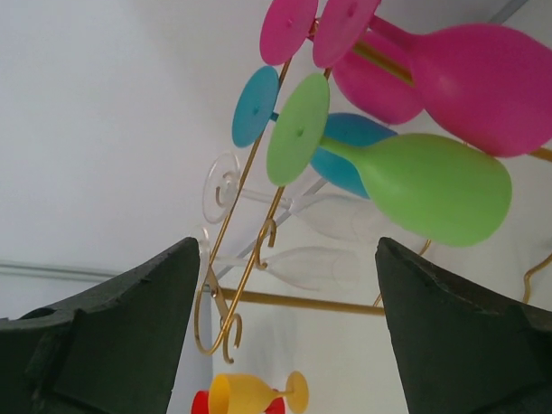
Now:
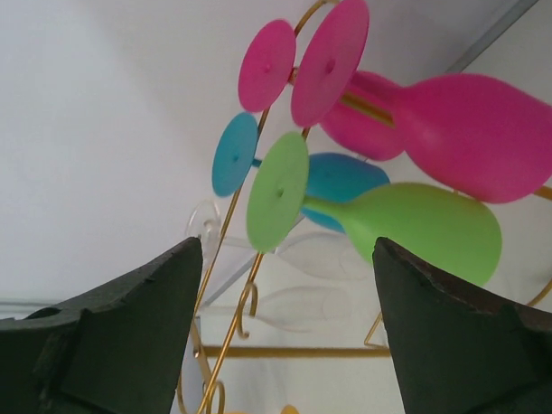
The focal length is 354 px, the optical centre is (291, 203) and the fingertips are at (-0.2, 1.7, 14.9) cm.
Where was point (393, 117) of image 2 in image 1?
[410, 66]
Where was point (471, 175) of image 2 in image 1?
[483, 127]
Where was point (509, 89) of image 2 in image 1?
[527, 41]
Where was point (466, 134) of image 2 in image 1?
[480, 83]
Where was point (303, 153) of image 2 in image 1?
[324, 92]
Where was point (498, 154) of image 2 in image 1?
[511, 104]
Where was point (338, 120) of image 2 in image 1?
[355, 78]
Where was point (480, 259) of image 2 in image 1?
[487, 214]
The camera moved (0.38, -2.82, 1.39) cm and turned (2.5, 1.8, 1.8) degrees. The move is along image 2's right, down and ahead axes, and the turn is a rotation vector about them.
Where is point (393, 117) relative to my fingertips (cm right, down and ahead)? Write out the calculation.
Same point in image 1: (410, 66)
Lens distortion: small
Corrected for the turn = (410, 66) rotated by (-2.5, -1.8, -1.8) degrees = (392, 81)
Disparity in y = 81 − 117 = -36 px
Pixels from centre = 81 − 203 = -122 px
Depth = (focal length × move down − pixels from centre × move ahead) / disparity = (354 × (-2.82) − (-122) × 1.39) / (-36) = (-998.28 − (-169.58)) / (-36) = -828.7 / (-36) = 23.0 cm
Right of the camera = (x − centre x) × depth / focal length = (393 − 291) × 23.0 / 354 = 6.6 cm
Down from the camera = (y − centre y) × depth / focal length = (117 − 203) × 23.0 / 354 = -5.6 cm
Offset = (right, down, depth) − fingertips = (6.6, -5.6, 23.0) − (-0.2, 1.7, 14.9) = (6.8, -7.3, 8.1) cm
Would closing now pinch that exact spot? no
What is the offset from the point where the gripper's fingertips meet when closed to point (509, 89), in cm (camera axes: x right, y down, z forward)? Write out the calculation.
Same point in image 1: (527, 41)
Lens distortion: small
Corrected for the turn = (527, 41) rotated by (-2.5, -1.8, -1.8) degrees = (502, 55)
Disparity in y = 55 − 89 = -34 px
Pixels from centre = 55 − 203 = -148 px
Depth = (focal length × move down − pixels from centre × move ahead) / disparity = (354 × (-2.82) − (-148) × 1.39) / (-34) = (-998.28 − (-205.72)) / (-34) = -792.56 / (-34) = 23.3 cm
Right of the camera ≈ 14.6 cm
Down from the camera ≈ -7.5 cm
Offset = (right, down, depth) − fingertips = (14.6, -7.5, 23.3) − (-0.2, 1.7, 14.9) = (14.8, -9.2, 8.4) cm
Would closing now pinch that exact spot? no
